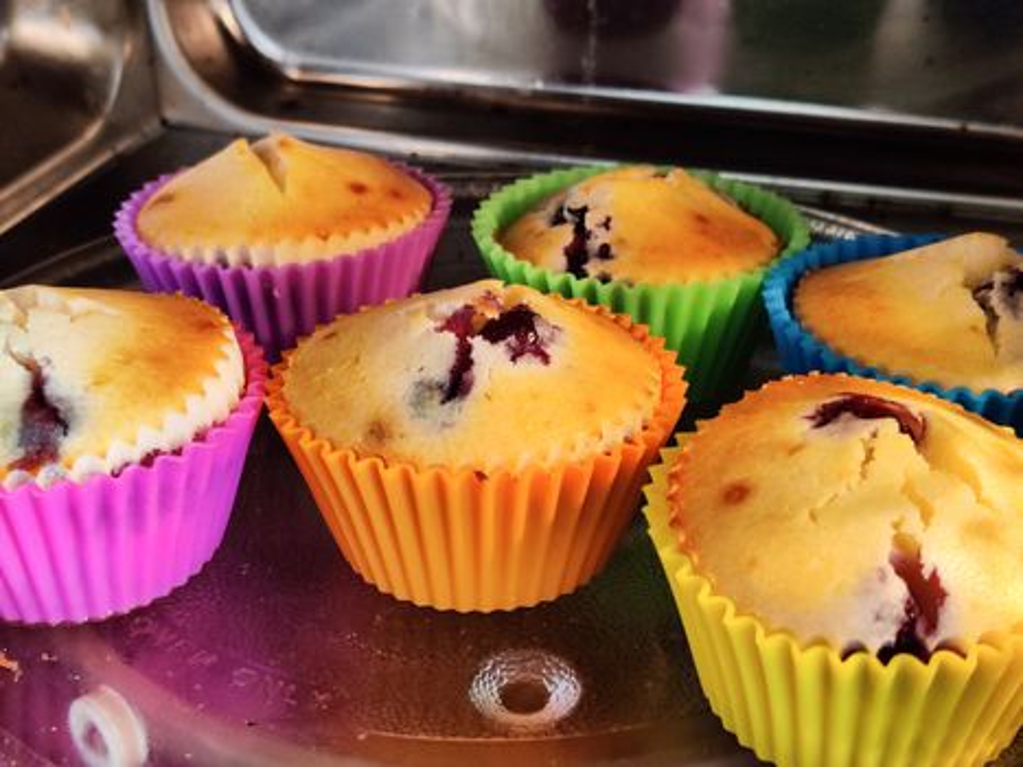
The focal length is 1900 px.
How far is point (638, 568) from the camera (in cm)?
35.4
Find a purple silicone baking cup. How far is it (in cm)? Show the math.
Position in the image: (290, 283)
Endpoints: (141, 279), (426, 266)
Size in pixels = √((426 − 141)² + (279 − 266)²) = 285 px
Physical size ≈ 6.0 cm
Distance = focal length × physical size / size in pixels = 1900 × 6.0 / 285 = 40.0 cm
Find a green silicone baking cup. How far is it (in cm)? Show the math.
Position in the image: (658, 307)
Endpoints: (474, 220), (763, 316)
Size in pixels = √((763 − 474)² + (316 − 220)²) = 305 px
Physical size ≈ 6.3 cm
Distance = focal length × physical size / size in pixels = 1900 × 6.3 / 305 = 39.2 cm
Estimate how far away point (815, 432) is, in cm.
31.2
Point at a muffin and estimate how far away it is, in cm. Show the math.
Position in the image: (476, 439)
Endpoints: (288, 443), (669, 430)
Size in pixels = √((669 − 288)² + (443 − 430)²) = 381 px
Physical size ≈ 6.7 cm
Distance = focal length × physical size / size in pixels = 1900 × 6.7 / 381 = 33.4 cm
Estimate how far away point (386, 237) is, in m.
0.404
